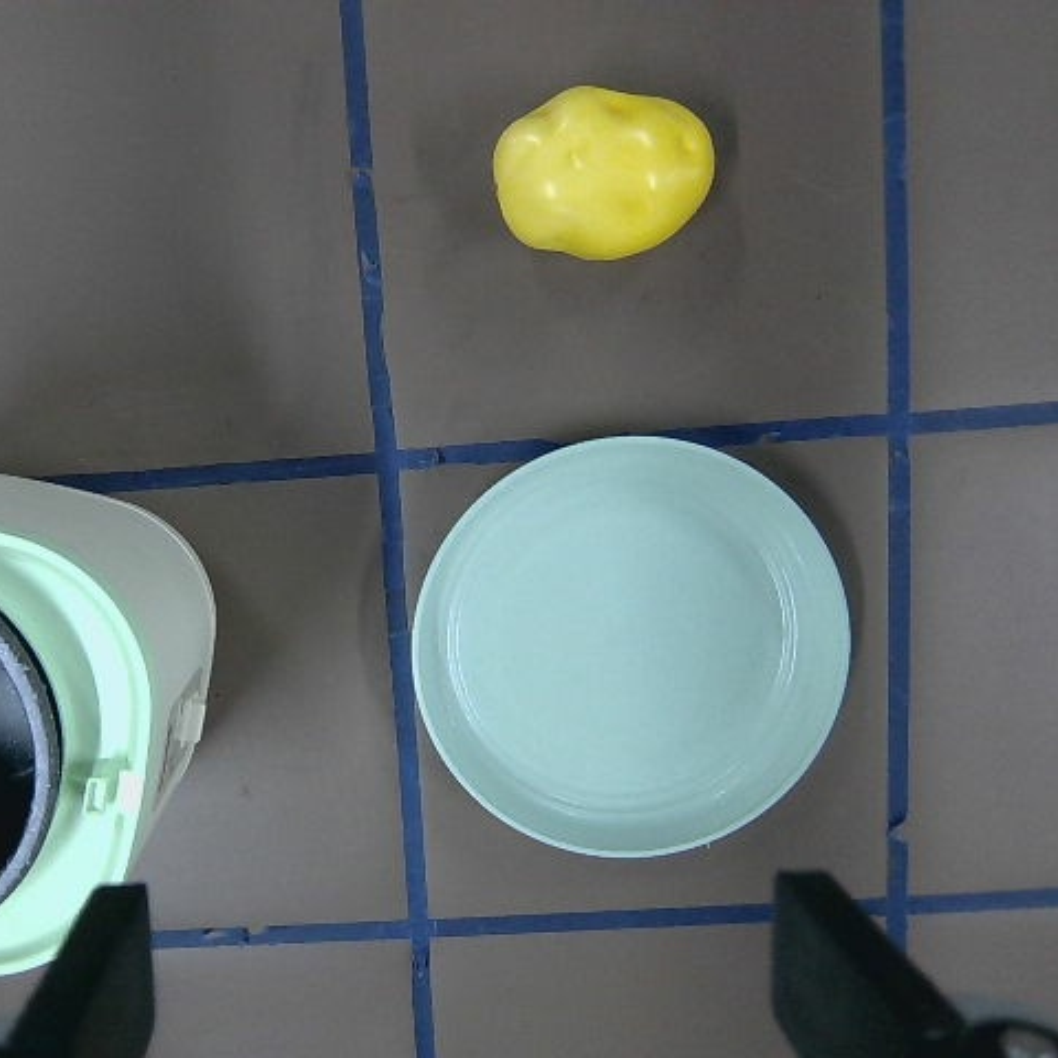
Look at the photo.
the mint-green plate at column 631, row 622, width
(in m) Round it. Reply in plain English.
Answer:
The real width of the mint-green plate at column 631, row 622 is roughly 0.20 metres.
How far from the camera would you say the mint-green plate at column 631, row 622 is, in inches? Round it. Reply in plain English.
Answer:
The depth of the mint-green plate at column 631, row 622 is 19 inches.
